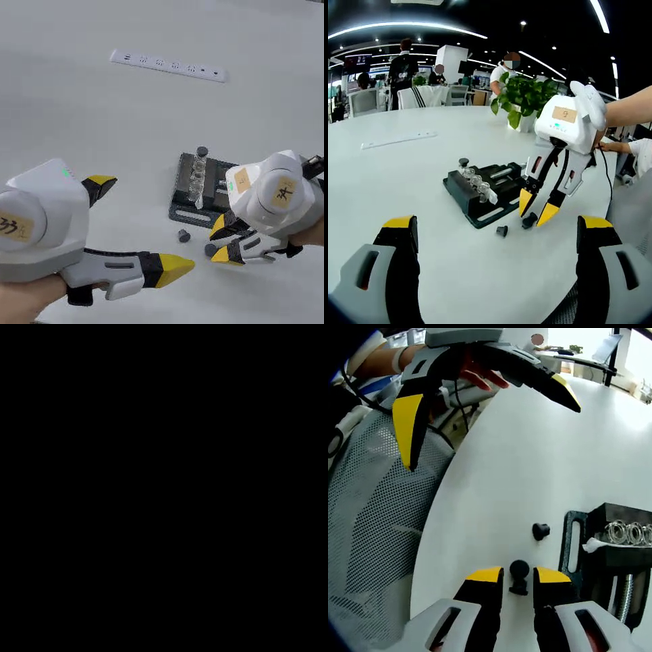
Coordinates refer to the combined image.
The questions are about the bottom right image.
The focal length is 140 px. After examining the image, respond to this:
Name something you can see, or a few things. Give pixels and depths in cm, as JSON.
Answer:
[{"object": "stopper", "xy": [519, 573], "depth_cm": 11.5}]

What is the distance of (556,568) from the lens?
120 mm

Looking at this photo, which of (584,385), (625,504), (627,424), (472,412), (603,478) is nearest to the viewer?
(625,504)

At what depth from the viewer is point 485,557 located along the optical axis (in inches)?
5.64

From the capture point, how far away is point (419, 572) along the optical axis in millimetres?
148

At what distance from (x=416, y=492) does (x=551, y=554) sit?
215 mm

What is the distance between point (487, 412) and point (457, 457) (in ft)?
0.456

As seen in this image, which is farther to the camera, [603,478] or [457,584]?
[603,478]

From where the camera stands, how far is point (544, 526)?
136 millimetres

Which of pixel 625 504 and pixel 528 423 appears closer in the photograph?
pixel 625 504

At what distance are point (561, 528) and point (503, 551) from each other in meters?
0.069

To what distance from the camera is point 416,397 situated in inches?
2.66

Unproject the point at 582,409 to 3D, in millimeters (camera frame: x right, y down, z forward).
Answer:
(209, -199, 250)

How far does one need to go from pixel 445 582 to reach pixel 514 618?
0.087 meters

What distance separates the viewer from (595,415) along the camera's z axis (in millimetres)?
235

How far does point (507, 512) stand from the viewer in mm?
164

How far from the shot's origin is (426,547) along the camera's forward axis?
0.535 feet

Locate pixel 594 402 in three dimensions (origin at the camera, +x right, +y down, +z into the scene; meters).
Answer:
(0.281, -0.261, 0.269)
